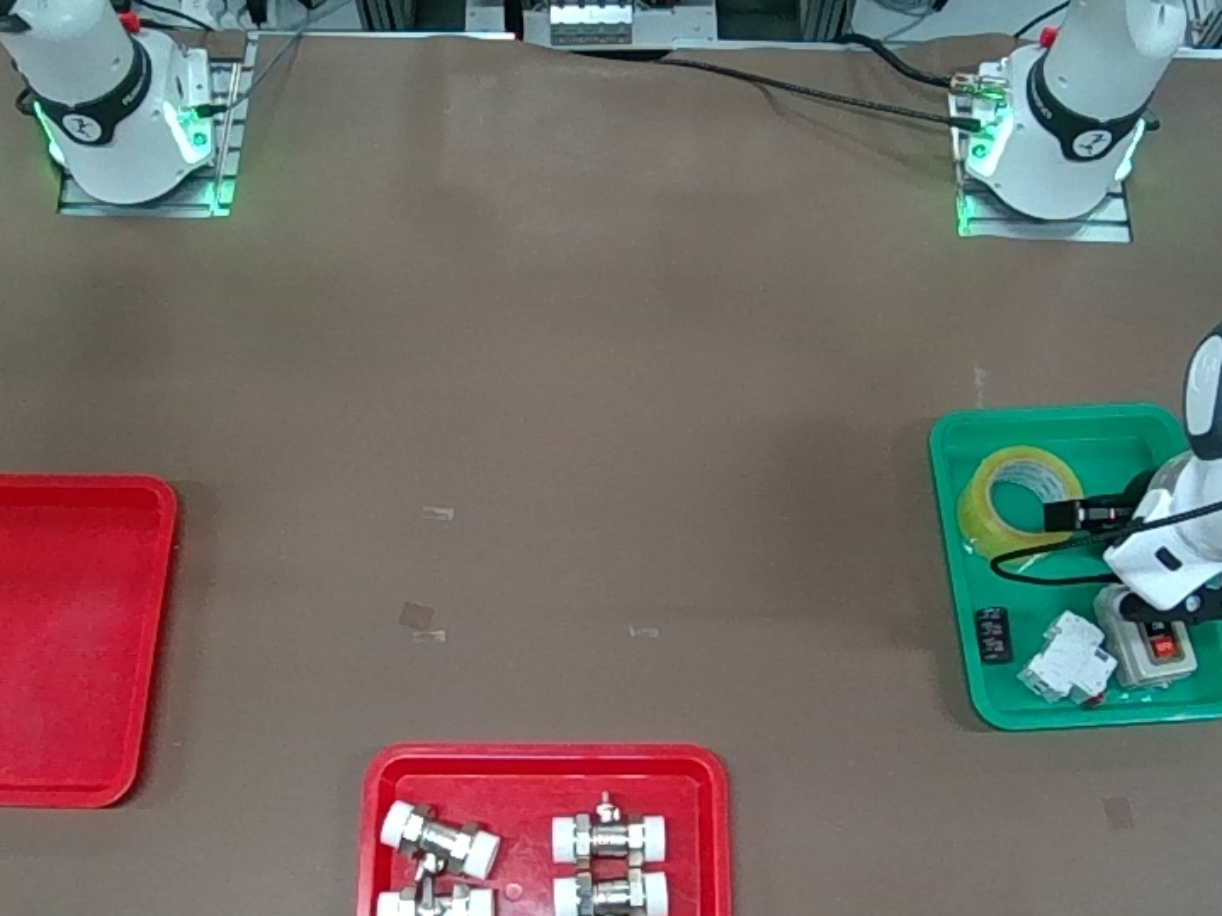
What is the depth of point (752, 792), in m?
1.053
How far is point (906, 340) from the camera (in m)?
1.210
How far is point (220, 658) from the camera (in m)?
1.098
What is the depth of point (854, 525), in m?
1.141
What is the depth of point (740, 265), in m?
1.242
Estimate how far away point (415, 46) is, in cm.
134.2
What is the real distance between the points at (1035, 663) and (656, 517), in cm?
39.5
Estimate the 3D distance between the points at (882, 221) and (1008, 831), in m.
0.688
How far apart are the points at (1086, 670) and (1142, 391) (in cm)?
34.1
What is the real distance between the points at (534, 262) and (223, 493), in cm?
42.3
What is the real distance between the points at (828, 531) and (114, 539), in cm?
73.4
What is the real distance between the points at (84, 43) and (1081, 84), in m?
0.982
